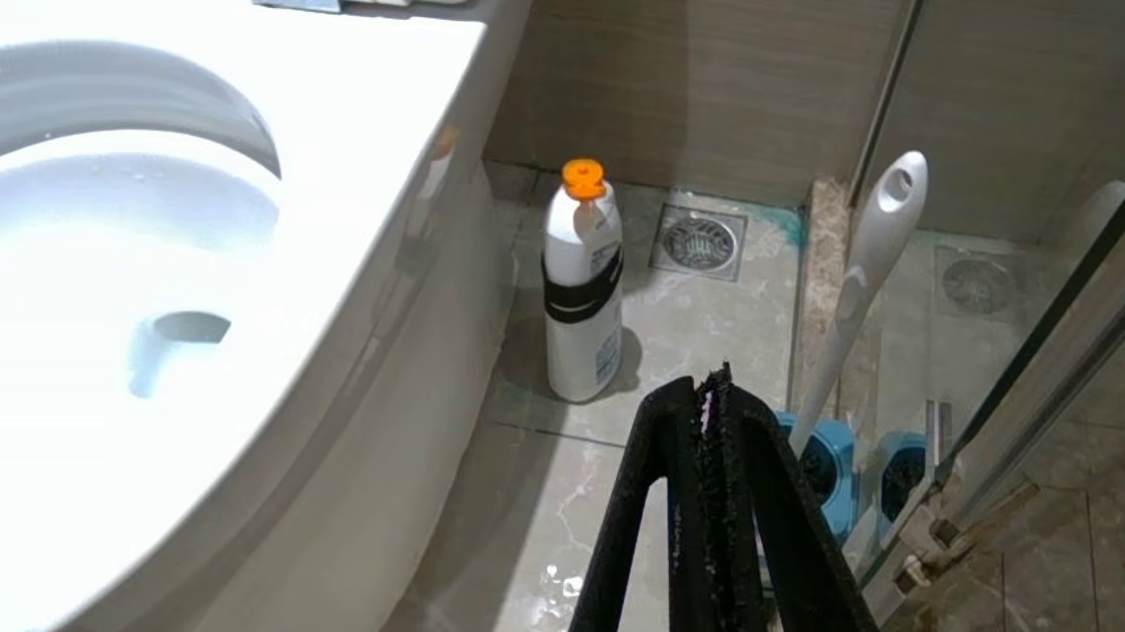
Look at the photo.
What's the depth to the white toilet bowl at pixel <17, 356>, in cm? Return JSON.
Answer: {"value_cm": 55.7}
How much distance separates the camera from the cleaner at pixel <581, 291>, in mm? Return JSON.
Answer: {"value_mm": 710}
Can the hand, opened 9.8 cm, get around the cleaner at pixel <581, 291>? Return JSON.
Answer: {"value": true}
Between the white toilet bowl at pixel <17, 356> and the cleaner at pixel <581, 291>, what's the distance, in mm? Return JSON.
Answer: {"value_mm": 401}
